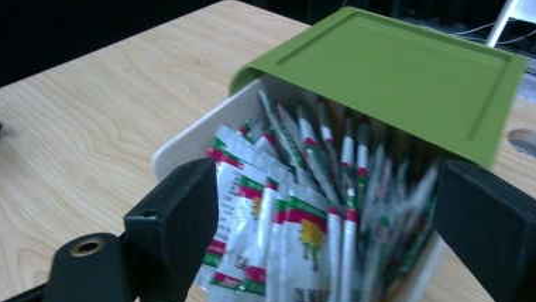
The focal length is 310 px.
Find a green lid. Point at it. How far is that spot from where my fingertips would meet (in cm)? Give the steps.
Where the fingertips would meet: pixel (319, 181), depth ≈ 11.2 cm
Green lid: pixel (391, 65), depth ≈ 19.7 cm
Ahead = object depth - fingertip depth = 19.7 - 11.2 = 8.5 cm
Right of the fingertips ≈ 5.3 cm
Down from the fingertips ≈ -6.9 cm
Straight-line distance = √(ahead² + right² + down²) = √(8.5² + 5.3² + (-6.9)²) = 12.2 cm
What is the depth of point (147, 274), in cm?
6.6
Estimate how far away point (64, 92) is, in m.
0.376
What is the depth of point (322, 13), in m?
1.569
